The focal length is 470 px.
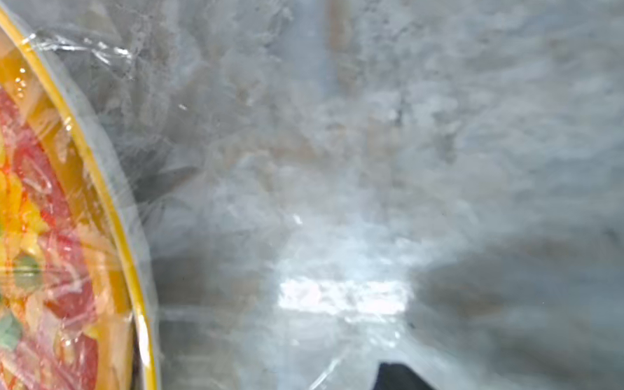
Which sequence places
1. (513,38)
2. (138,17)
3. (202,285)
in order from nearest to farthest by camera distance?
(513,38), (138,17), (202,285)

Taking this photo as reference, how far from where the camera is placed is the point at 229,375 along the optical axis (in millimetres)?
151

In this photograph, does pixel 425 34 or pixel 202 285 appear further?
pixel 202 285

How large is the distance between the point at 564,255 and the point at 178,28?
0.093 m

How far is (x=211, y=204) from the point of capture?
0.133 meters

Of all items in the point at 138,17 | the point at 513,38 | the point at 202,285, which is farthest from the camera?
the point at 202,285

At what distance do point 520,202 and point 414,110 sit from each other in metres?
0.024

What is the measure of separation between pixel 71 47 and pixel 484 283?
0.124 meters

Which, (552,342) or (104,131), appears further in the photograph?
(104,131)

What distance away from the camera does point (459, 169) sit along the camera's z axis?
108 mm

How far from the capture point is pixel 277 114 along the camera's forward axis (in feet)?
0.383

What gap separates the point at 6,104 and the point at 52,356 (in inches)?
3.08

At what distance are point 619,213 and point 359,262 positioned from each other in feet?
0.153

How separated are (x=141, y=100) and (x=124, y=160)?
21 millimetres

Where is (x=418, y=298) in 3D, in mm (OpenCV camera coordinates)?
(21, 20, 121)

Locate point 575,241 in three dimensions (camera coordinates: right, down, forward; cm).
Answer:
(4.4, 0.6, 10.7)

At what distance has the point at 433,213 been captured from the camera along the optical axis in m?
0.113

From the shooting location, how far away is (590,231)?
105 mm

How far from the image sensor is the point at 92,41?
12.9 centimetres

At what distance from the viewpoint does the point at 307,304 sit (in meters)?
0.133

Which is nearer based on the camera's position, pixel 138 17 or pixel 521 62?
pixel 521 62

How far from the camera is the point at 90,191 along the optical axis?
11.3 cm

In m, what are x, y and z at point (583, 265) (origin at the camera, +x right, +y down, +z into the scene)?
(0.046, 0.010, 0.108)
